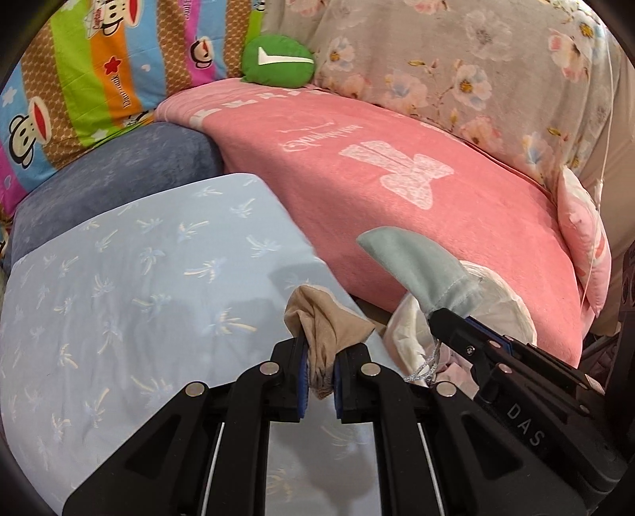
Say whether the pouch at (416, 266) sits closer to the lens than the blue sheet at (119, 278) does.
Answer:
Yes.
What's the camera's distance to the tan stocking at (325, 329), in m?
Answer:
0.099m.
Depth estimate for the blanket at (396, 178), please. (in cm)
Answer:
43.8cm.
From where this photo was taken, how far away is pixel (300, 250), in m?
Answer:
0.343m.
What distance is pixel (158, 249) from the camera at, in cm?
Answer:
29.9cm.
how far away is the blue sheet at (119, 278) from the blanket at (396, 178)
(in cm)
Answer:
50.1cm.
